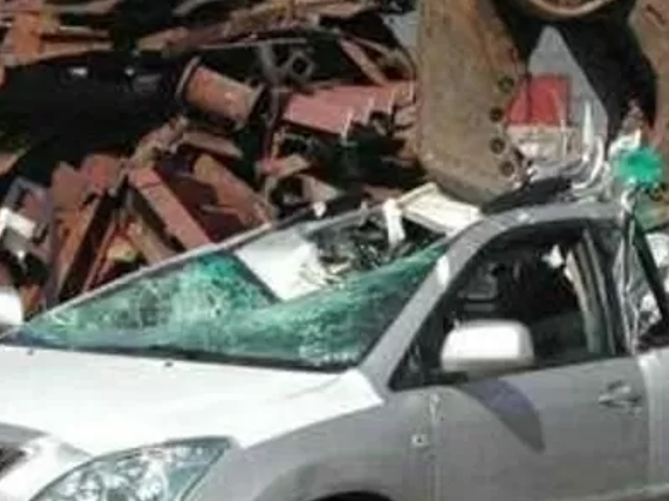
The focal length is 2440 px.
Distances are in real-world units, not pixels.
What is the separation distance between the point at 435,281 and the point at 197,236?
635cm

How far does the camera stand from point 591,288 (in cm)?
869

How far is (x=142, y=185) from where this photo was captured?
14749mm

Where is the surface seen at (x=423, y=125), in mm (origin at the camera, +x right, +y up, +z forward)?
(384, 539, 10507)

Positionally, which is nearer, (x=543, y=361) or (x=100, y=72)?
(x=543, y=361)

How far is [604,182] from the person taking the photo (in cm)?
952

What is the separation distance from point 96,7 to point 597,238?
27.3 feet

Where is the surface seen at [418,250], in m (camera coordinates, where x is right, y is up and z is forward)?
(0.30, 0.00, 8.59)

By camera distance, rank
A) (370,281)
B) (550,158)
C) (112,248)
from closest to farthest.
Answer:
(370,281)
(550,158)
(112,248)

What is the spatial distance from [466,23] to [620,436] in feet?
8.94

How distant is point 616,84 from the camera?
1130 cm

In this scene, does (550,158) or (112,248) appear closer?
(550,158)

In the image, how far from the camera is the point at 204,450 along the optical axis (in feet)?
23.1

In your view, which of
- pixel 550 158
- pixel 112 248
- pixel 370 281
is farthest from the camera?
pixel 112 248

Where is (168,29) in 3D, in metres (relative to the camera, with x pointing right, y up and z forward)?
(-1.14, 1.51, 16.76)

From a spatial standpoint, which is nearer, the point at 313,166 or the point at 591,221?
the point at 591,221

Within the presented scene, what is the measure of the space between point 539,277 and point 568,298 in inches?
5.4

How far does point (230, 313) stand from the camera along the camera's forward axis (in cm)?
830

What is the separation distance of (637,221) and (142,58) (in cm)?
787

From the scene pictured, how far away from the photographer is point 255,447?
712 centimetres

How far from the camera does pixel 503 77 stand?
10.7 meters

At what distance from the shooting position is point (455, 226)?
8733 mm

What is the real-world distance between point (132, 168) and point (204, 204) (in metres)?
0.71
